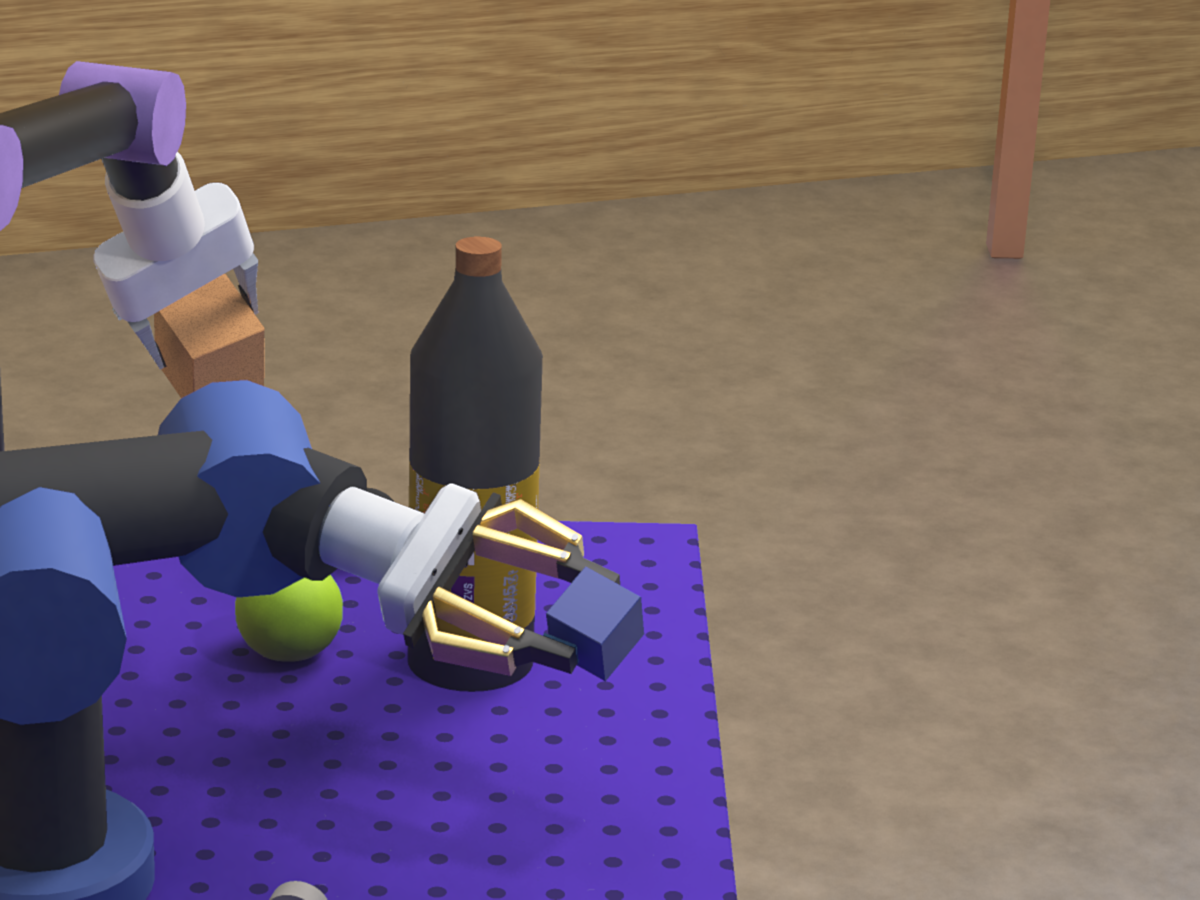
<question>If I'm looking through this camera, how far away is the cube at (597, 622)?
[A] 20.6 ft
[B] 9.0 ft
[C] 6.0 ft
[D] 13.6 ft</question>
<answer>[C] 6.0 ft</answer>
<question>Work out whether the box at (210, 338) or the bottle at (476, 439) is the more distant one.
[A] the bottle
[B] the box</question>
<answer>[B] the box</answer>
<question>Checking: how far is point (287, 89) from my camera right now?
[A] 7.2 ft
[B] 15.5 ft</question>
<answer>[B] 15.5 ft</answer>
